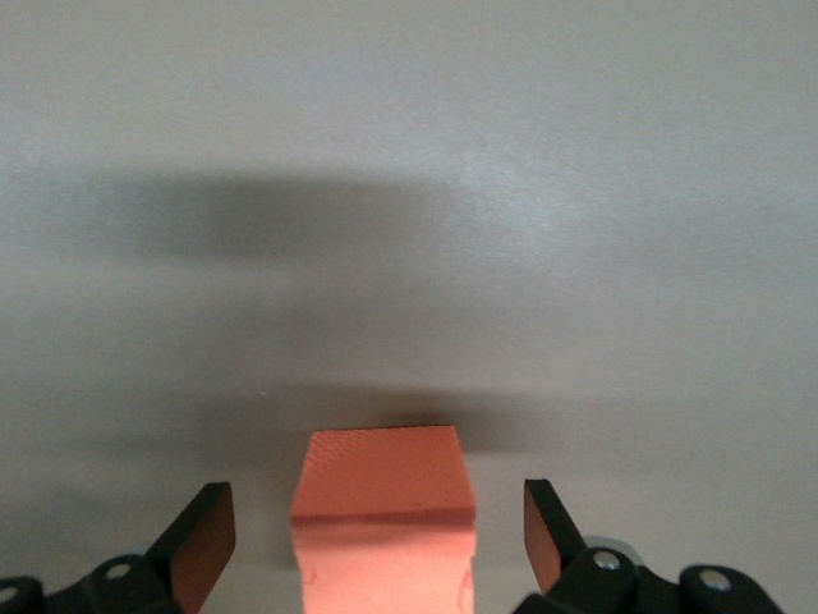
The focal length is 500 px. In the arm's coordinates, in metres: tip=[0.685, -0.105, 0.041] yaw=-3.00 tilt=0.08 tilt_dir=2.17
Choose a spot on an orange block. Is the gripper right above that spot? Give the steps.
Orange block: at (382, 513)
Going straight down, the gripper lands at: (379, 489)
Offset right in the image ≈ 0.001 m
Offset up in the image ≈ -0.001 m
Image right, in the arm's axes = (cos(yaw), sin(yaw)) = (cos(-3.00), sin(-3.00)) = (-0.990, -0.141)
Image up, in the arm's axes = (-sin(yaw), cos(yaw)) = (0.141, -0.990)
Move = offset right · image right + offset up · image up = 0.001 · (-0.990, -0.141) + (-0.001) · (0.141, -0.990) = (-0.001, 0.001) m
New position = tip + move = (0.685, -0.105) + (-0.001, 0.001) = (0.684, -0.104) m
Distance to move = √((-0.001)² + 0.001²) = 0.001 m
Lined up (within 0.02 m)? 0.001 < 0.02, so yes
